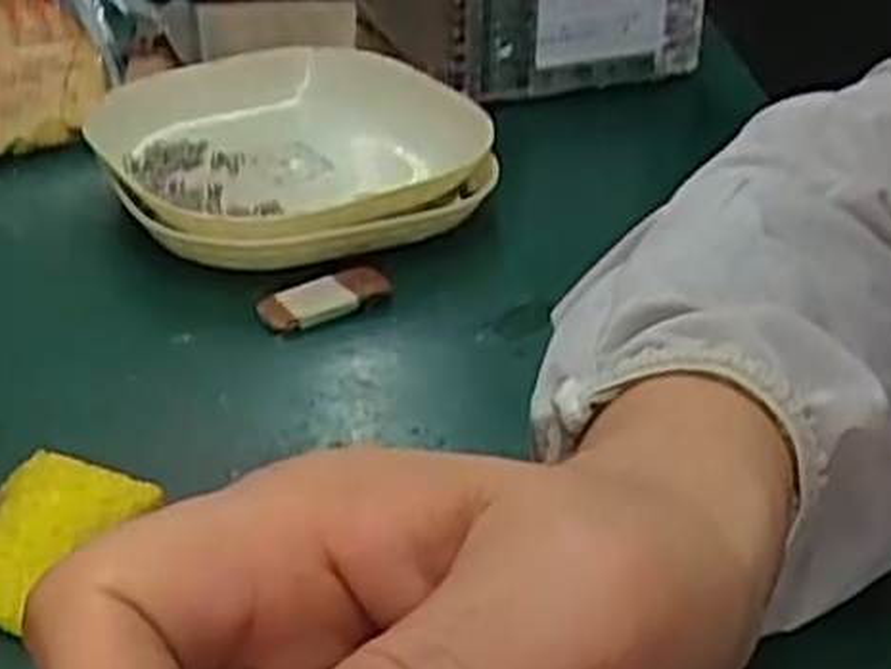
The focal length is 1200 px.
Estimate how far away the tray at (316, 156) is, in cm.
47.5
